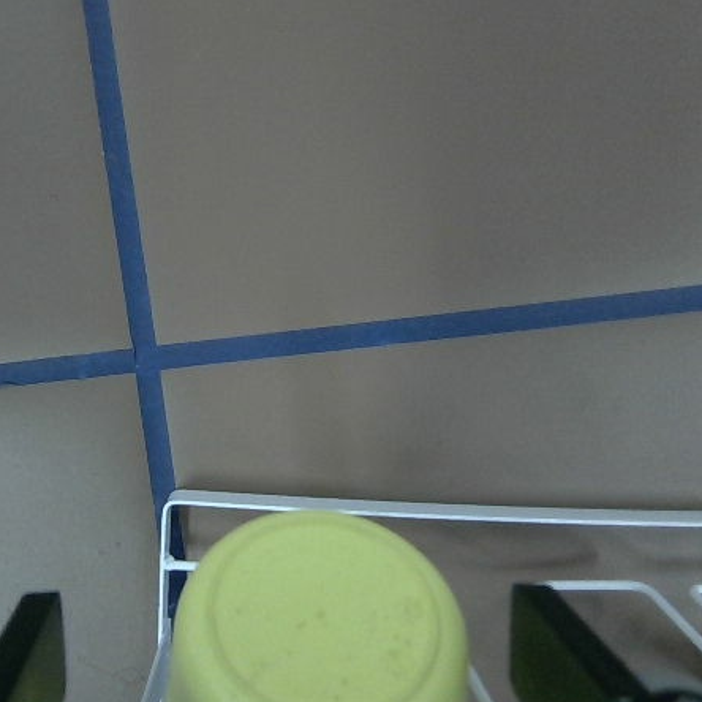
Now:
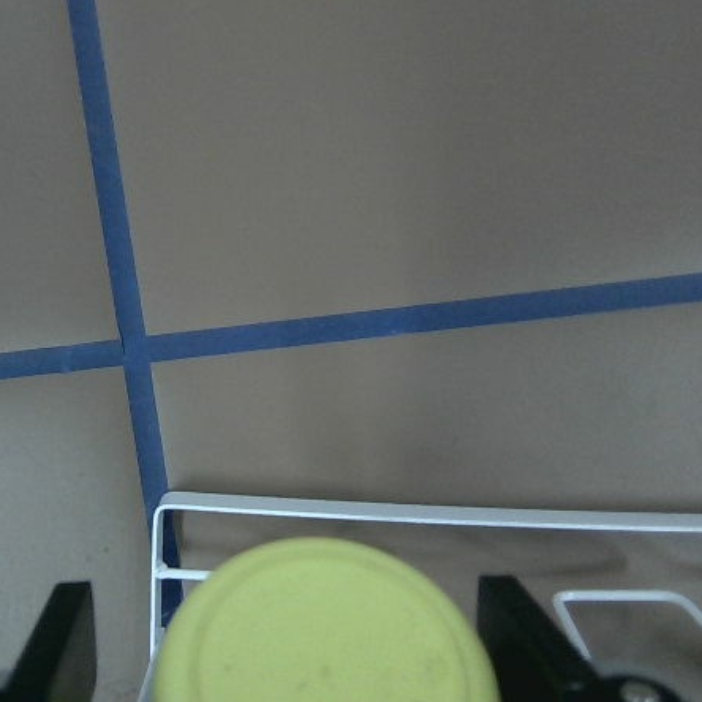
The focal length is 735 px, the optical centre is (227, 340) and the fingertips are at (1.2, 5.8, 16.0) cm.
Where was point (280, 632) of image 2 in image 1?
[283, 582]
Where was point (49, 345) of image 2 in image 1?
[67, 353]
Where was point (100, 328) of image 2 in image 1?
[114, 337]
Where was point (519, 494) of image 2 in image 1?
[498, 491]
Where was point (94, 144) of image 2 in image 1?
[108, 159]
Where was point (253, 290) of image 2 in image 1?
[256, 303]
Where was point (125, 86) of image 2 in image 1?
[138, 106]
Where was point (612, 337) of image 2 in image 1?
[584, 348]
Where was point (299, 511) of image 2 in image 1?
[297, 506]
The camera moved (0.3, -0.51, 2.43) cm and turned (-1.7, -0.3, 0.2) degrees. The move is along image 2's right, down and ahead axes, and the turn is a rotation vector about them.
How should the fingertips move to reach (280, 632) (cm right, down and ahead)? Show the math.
In image 1: (283, 582)
Lens distortion: small
Corrected for the turn = (283, 582) rotated by (1.7, 0.3, -0.2) degrees = (287, 558)
Parallax in y = 558 - 632 = -74 px
Pixels from centre = 558 - 340 = 218 px
Depth = (focal length * move down - pixels from centre * move ahead) / parallax = (735 * (-0.51) - 218 * 2.43) / (-74) = (-374.85 - 529.74) / (-74) = -904.59 / (-74) = 12.2 cm
Right of the camera = (x - centre x) * depth / focal length = (280 - 227) * 12.2 / 735 = 0.9 cm
Down from the camera = (y - centre y) * depth / focal length = (632 - 340) * 12.2 / 735 = 4.8 cm
Offset = (right, down, depth) - fingertips = (0.9, 4.8, 12.2) - (1.2, 5.8, 16.0) = (-0.3, -1.0, -3.8) cm
Between the fingers? maybe
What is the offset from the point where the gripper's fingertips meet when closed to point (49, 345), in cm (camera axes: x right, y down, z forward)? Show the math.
In image 1: (67, 353)
Lens distortion: small
Corrected for the turn = (67, 353) rotated by (1.7, 0.3, -0.2) degrees = (71, 332)
Parallax in x = 71 - 49 = 22 px
Pixels from centre = 71 - 227 = -156 px
Depth = (focal length * move right - pixels from centre * move ahead) / parallax = (735 * 0.3 - (-156) * 2.43) / 22 = (220.5 - (-379.08)) / 22 = 599.58 / 22 = 27.3 cm
Right of the camera = (x - centre x) * depth / focal length = (49 - 227) * 27.3 / 735 = -6.6 cm
Down from the camera = (y - centre y) * depth / focal length = (345 - 340) * 27.3 / 735 = 0.2 cm
Offset = (right, down, depth) - fingertips = (-6.6, 0.2, 27.3) - (1.2, 5.8, 16.0) = (-7.8, -5.6, 11.3) cm
Between the fingers? no
